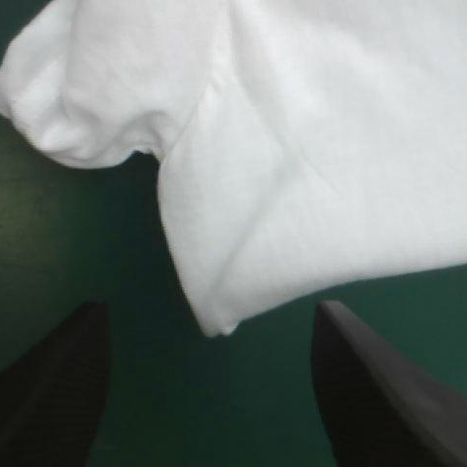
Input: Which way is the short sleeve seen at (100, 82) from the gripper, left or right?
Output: left
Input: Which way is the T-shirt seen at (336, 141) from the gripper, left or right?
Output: right
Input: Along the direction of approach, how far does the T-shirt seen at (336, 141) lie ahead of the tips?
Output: 5 centimetres
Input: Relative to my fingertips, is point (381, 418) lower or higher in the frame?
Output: lower
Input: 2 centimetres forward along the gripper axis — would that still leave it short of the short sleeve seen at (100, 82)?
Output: yes
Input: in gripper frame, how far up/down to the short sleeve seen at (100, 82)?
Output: up 6 centimetres
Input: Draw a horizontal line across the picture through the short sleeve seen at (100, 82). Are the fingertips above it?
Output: no
